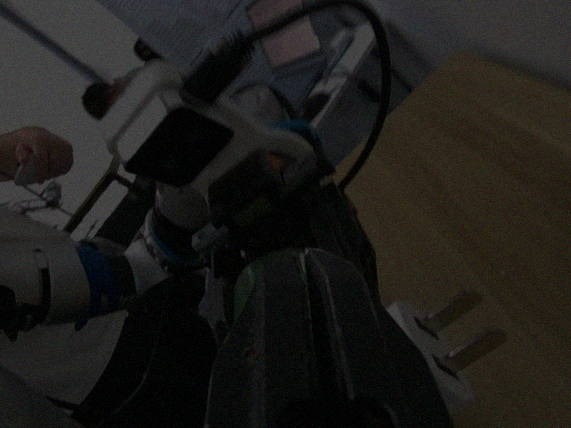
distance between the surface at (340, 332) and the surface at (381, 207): 0.502 metres
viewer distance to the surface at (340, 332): 0.066 metres
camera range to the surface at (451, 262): 0.419 metres
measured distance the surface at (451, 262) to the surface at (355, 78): 0.682 metres
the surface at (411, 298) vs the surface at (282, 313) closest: the surface at (282, 313)
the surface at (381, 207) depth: 0.555 metres
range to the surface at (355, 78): 1.001 metres
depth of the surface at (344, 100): 1.022 metres
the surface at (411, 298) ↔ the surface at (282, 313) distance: 0.387 metres
